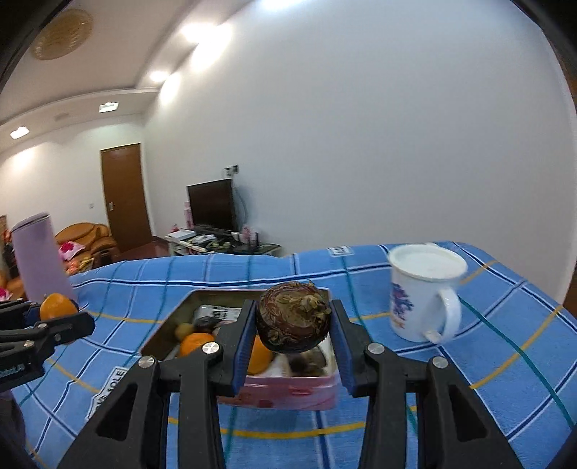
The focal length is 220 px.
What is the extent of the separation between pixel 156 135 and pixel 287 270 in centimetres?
382.8

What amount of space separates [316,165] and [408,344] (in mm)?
1258

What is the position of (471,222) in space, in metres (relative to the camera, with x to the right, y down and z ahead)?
(0.886, -0.132, 0.815)

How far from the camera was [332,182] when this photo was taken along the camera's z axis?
50.16 inches

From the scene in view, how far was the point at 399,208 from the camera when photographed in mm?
1063

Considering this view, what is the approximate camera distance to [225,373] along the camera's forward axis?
0.07m

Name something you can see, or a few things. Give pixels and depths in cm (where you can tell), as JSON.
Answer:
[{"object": "lilac cylindrical flask", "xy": [38, 256]}, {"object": "white printed ceramic mug", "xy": [425, 292], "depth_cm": 19.5}]

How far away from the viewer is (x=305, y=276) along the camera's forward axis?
33.7 centimetres

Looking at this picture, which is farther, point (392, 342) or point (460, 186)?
point (460, 186)

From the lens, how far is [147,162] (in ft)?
10.93

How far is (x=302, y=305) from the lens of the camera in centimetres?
10.6

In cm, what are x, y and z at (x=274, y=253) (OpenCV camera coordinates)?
(-12.8, 3.2, 167.0)

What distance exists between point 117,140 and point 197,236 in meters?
3.27

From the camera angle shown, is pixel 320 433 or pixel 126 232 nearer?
pixel 320 433

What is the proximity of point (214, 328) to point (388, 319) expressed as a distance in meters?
0.23

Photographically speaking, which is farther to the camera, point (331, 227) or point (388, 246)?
point (331, 227)

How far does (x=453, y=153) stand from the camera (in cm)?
77.8

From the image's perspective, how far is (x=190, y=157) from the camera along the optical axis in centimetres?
223.5
